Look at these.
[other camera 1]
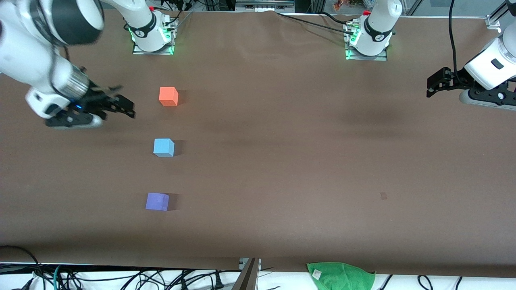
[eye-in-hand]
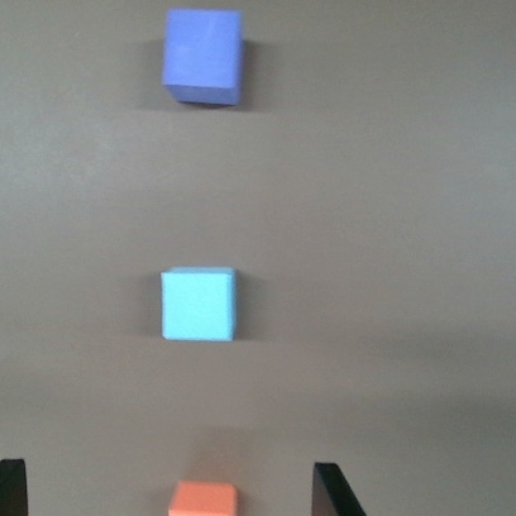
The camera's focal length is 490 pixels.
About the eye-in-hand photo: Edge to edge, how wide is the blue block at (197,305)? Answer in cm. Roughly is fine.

7

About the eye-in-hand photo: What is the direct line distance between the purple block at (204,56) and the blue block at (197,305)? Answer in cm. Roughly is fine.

21

